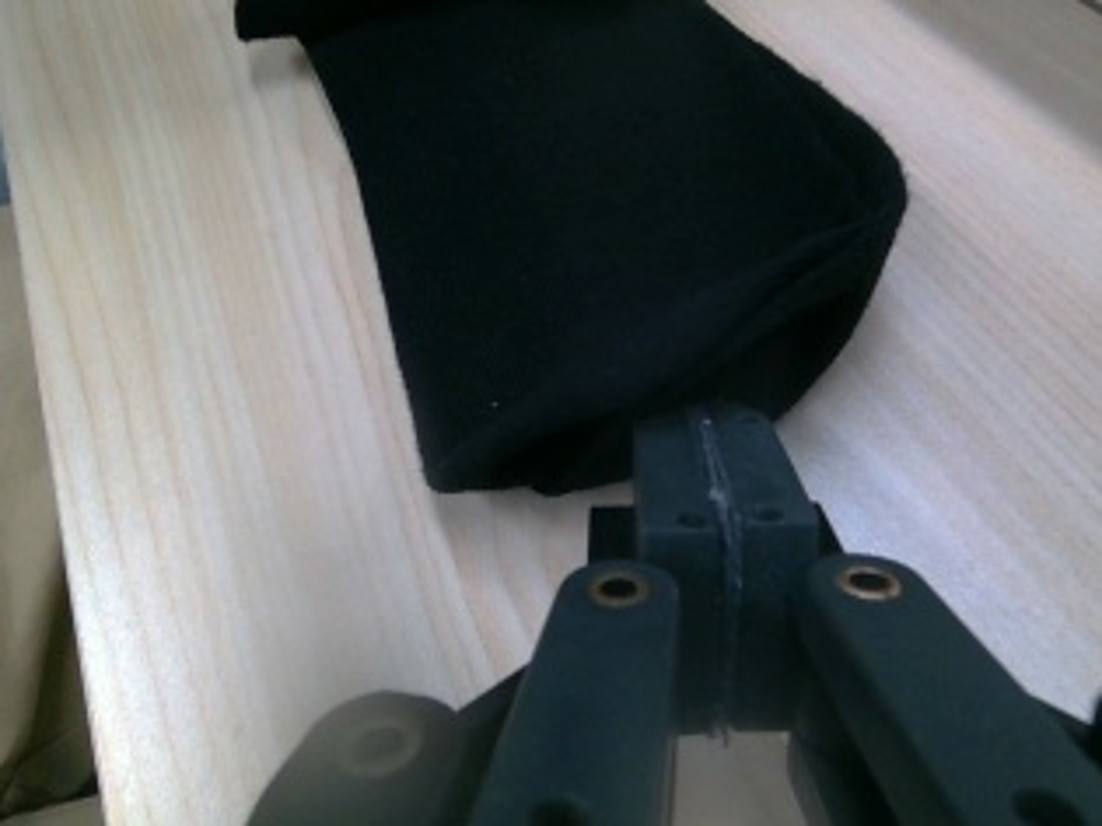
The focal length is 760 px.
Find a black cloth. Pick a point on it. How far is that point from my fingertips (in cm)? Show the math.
Where the fingertips would meet: at (688, 463), depth ≈ 11.2 cm
Black cloth: at (631, 197), depth ≈ 13.0 cm
Ahead = object depth − fingertip depth = 13.0 − 11.2 = 1.8 cm
Right of the fingertips ≈ -0.8 cm
Down from the fingertips ≈ -4.4 cm
Total distance = √(ahead² + right² + down²) = √(1.8² + (-0.8)² + (-4.4)²) = 4.8 cm
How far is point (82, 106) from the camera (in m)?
0.19
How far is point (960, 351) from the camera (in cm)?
12.1
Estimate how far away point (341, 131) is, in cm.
16.8
